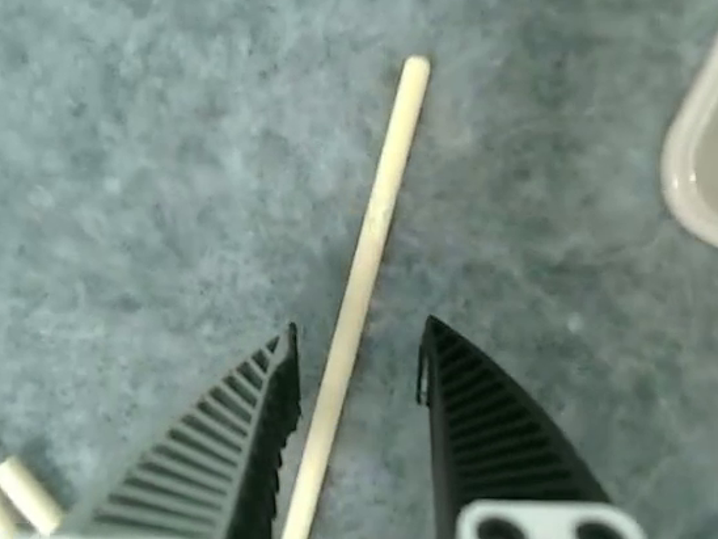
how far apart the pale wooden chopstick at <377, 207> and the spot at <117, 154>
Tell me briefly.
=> Close to 0.06 m.
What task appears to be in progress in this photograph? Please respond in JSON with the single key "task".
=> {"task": "positioning a gripper around a thin pale stick, apparently to pick it up"}
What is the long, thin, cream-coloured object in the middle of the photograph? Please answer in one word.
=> Stick
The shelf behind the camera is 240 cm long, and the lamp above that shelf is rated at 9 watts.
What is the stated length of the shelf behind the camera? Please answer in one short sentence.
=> The shelf is 240 cm long.
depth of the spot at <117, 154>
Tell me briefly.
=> Looks like 0.14 m.
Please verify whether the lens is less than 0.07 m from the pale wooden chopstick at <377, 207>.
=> No
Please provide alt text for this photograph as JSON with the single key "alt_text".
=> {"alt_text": "Two dark ridged gripper fingers on either side of a thin pale stick lying on a mottled grey surface, with part of a pale rounded object at the right edge"}
